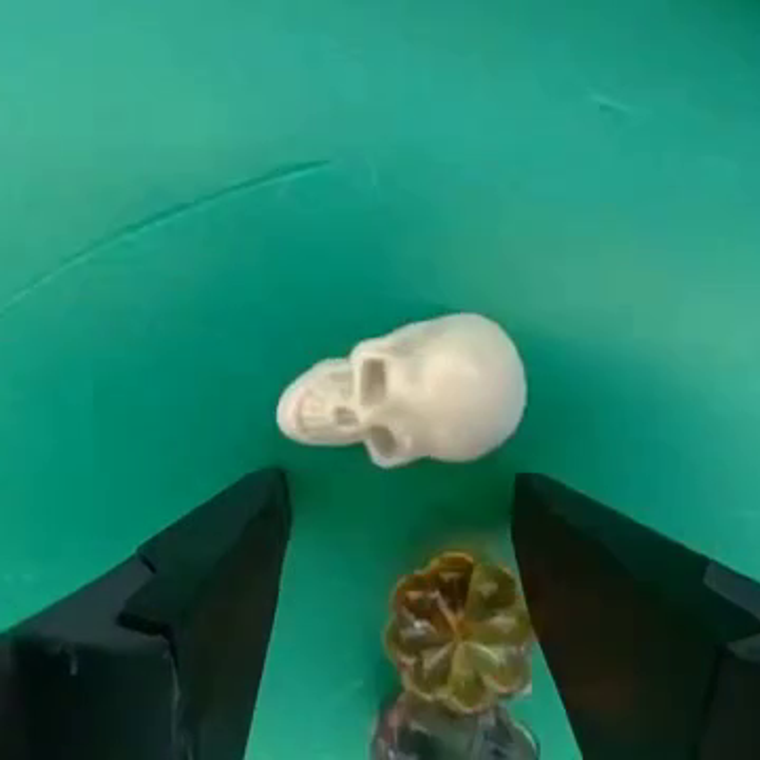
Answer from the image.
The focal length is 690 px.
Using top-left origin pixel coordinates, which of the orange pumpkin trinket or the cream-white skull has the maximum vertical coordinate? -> The orange pumpkin trinket
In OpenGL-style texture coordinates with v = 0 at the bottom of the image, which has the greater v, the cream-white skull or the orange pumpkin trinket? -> The cream-white skull
